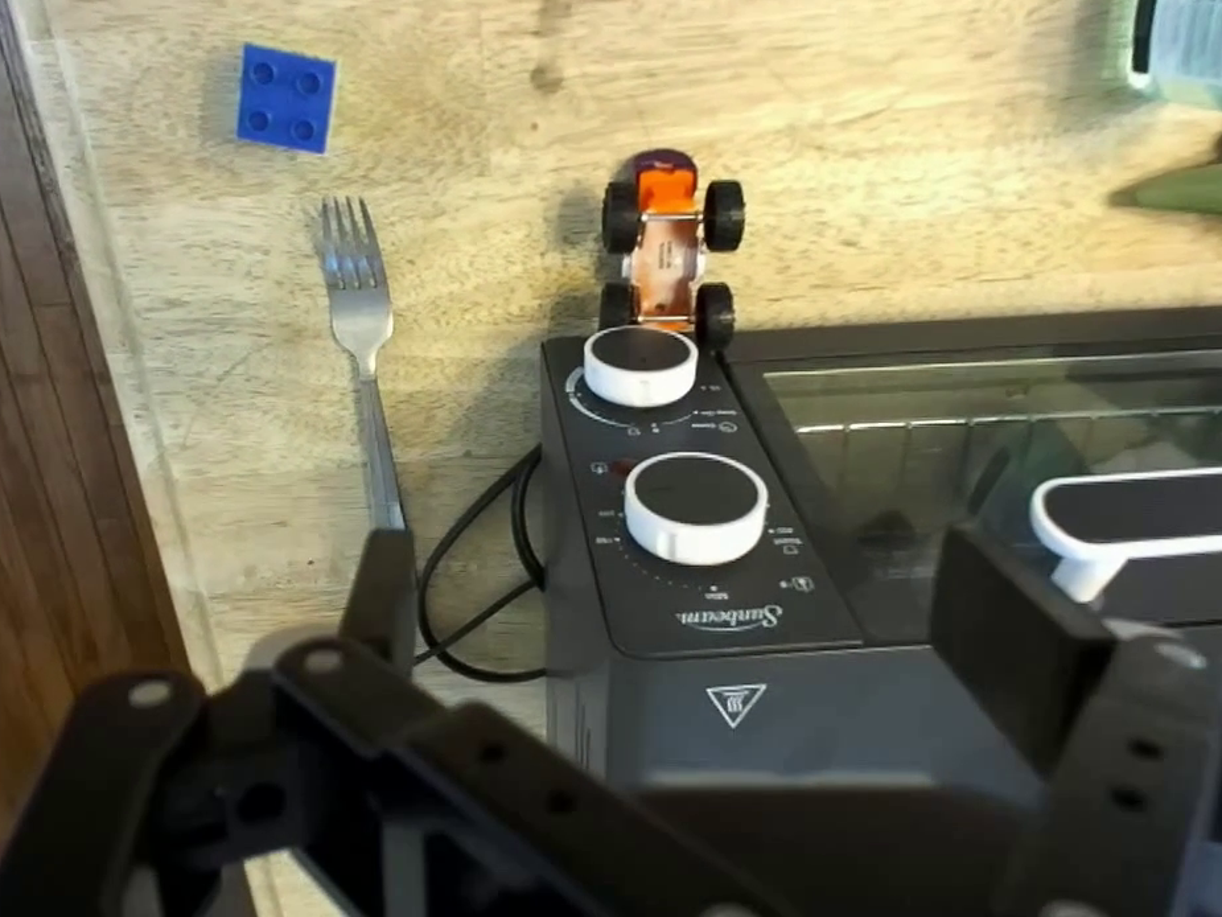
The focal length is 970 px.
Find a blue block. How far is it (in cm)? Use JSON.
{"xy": [284, 79], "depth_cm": 34.2}
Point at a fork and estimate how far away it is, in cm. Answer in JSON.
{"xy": [356, 274], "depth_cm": 41.4}
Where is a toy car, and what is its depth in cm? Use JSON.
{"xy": [661, 231], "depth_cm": 39.1}
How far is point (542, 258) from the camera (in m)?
0.420
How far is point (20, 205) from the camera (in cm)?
130.6
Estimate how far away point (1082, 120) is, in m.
0.408
